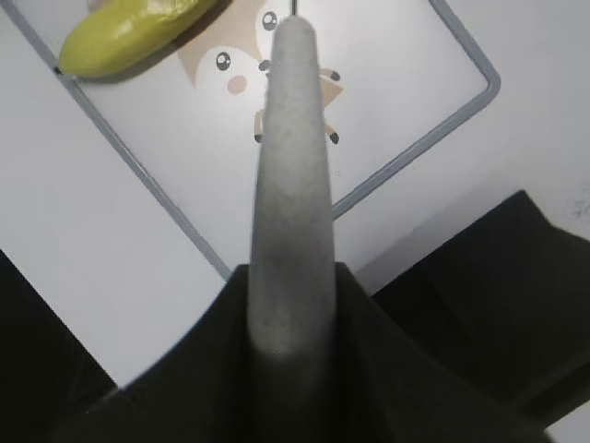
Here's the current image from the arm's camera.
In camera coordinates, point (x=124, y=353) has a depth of 341 mm.
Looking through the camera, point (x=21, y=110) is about 316 mm away.
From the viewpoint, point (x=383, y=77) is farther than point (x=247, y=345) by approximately 192 mm.
